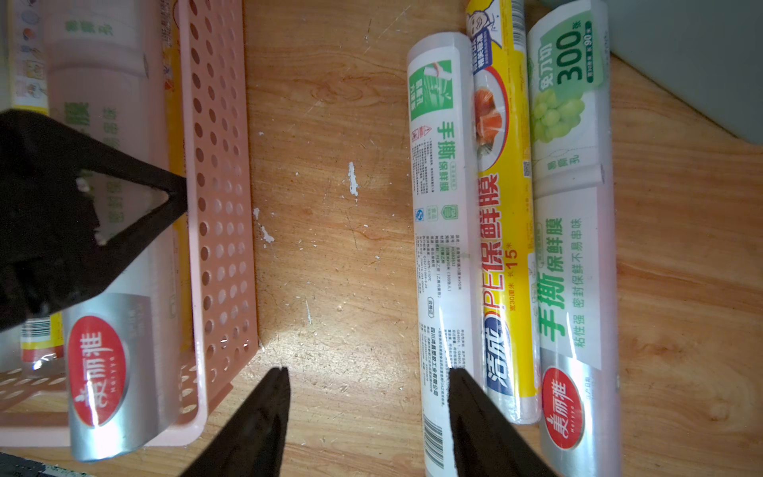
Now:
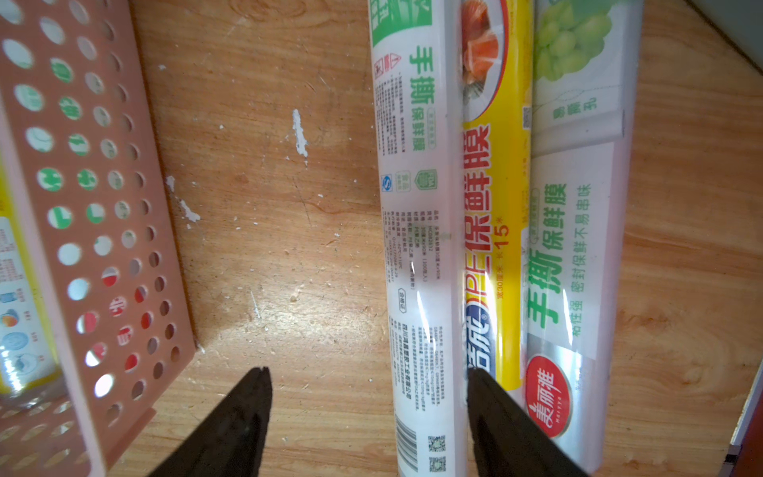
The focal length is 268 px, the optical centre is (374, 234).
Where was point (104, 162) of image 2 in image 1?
[225, 195]
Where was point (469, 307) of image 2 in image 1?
[487, 319]
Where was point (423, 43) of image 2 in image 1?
[447, 119]
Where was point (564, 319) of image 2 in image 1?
[569, 331]
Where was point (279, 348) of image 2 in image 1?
[324, 352]
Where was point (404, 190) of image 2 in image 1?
[433, 219]
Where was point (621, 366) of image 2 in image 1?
[641, 395]
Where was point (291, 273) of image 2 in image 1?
[339, 287]
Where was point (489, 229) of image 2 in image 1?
[501, 253]
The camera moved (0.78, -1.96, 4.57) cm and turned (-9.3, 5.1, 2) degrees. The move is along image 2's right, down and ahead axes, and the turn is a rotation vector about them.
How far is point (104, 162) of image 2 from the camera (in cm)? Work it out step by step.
Match in image 1: (225, 195)
Lens distortion: small
Corrected for the turn = (225, 195) rotated by (9.3, -5.1, -2) degrees = (183, 152)
Shift in x = 183 - 104 = 79 px
Pixels from centre = 183 - 374 = -191 px
Depth = (focal length * move right - pixels from centre * move ahead) / shift = (268 * 0.78 - (-191) * 4.57) / 79 = (209.04 - (-872.87)) / 79 = 1081.91 / 79 = 13.7 cm
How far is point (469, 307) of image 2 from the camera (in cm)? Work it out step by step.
Match in image 1: (487, 319)
Lens distortion: small
Corrected for the turn = (487, 319) rotated by (9.3, -5.1, -2) degrees = (458, 268)
Shift in y = 268 - 307 = -39 px
Pixels from centre = 268 - 234 = 34 px
Depth = (focal length * move down - pixels from centre * move ahead) / shift = (268 * (-1.96) - 34 * 4.57) / (-39) = (-525.28 - 155.38) / (-39) = -680.66 / (-39) = 17.5 cm
